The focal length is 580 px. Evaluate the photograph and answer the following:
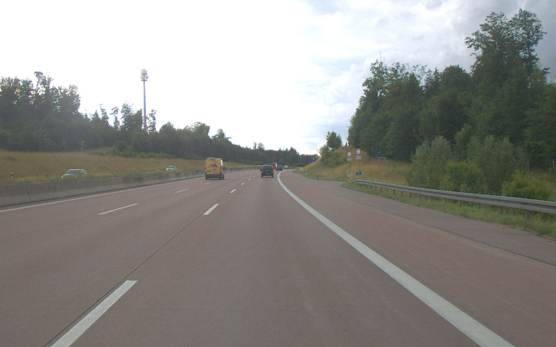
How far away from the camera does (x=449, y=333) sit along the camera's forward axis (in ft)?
18.4

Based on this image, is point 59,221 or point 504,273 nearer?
point 504,273

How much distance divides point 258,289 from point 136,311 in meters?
1.77

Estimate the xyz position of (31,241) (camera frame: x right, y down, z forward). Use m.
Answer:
(-5.24, 1.37, 12.19)

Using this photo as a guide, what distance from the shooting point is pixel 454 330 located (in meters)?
5.65

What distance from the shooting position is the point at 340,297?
704cm

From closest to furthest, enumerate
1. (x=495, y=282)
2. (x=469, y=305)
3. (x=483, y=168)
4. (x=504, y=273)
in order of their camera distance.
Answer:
(x=469, y=305) < (x=495, y=282) < (x=504, y=273) < (x=483, y=168)

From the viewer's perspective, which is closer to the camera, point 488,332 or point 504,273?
point 488,332

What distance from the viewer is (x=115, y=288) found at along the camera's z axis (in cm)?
748

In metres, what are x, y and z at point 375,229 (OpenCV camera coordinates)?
(2.56, 1.40, 15.31)

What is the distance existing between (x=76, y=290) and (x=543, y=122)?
59.9 metres

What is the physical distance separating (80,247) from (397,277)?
628cm

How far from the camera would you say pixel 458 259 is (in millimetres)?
10192

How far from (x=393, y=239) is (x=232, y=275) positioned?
5929 millimetres

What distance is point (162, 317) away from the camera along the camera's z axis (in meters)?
6.01

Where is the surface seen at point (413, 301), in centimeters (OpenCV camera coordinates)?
(163, 147, 697)

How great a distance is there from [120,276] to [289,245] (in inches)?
176

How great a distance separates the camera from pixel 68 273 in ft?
27.4

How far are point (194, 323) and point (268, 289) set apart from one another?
173 centimetres

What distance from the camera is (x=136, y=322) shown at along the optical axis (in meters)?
5.74

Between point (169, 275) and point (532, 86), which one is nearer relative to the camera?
point (169, 275)

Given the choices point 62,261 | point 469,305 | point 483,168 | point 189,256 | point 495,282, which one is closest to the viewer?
point 469,305

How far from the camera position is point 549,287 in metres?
7.82
